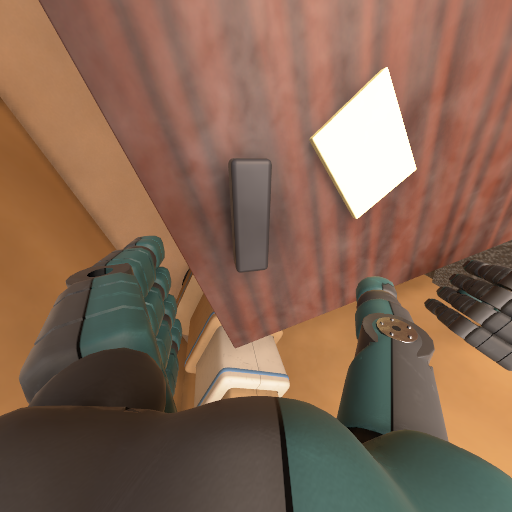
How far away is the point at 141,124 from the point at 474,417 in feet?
4.20

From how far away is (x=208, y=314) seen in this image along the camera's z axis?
74.5 centimetres

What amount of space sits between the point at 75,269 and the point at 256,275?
77.4 cm

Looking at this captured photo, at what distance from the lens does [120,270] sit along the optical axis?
90 mm

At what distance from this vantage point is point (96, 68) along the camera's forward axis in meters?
0.16

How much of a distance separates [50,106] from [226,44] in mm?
949

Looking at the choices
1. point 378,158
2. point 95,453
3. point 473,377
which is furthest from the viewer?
point 473,377

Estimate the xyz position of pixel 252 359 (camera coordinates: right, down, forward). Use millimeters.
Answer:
(-12, 351, 641)

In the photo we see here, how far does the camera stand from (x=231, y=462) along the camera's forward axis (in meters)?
0.02

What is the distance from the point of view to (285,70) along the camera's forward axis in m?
0.19

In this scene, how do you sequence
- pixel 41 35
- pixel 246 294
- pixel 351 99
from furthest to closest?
pixel 41 35, pixel 246 294, pixel 351 99

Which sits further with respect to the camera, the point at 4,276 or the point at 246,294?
the point at 4,276

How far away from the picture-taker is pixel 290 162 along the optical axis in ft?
0.74

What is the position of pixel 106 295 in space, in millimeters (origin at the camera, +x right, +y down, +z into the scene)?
(-53, 14, 66)

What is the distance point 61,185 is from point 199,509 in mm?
1125

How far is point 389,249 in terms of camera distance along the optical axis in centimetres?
32.6

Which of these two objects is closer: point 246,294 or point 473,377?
point 246,294

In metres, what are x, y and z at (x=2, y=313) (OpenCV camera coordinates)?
(-0.614, 0.139, 0.457)

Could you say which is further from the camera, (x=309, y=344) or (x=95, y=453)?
(x=309, y=344)

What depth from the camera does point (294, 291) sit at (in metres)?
0.32

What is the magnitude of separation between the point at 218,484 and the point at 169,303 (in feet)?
0.54

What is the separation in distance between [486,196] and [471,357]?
3.155ft

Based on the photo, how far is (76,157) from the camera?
76.2 cm
